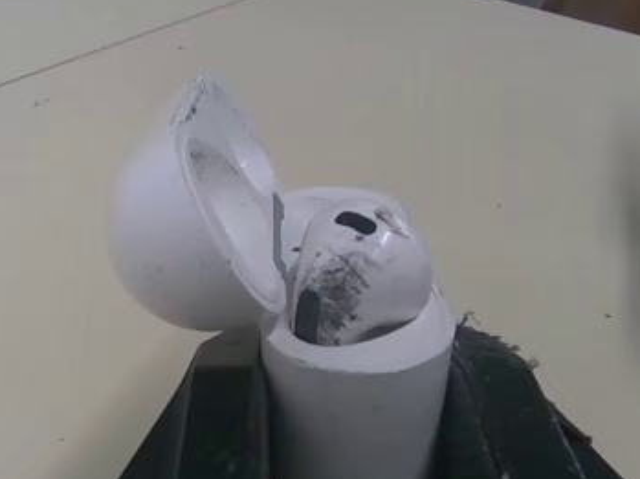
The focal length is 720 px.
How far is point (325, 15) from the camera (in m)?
0.460
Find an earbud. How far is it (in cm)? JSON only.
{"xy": [364, 279], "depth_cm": 7.1}
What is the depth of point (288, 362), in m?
0.071
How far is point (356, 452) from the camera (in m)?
0.073
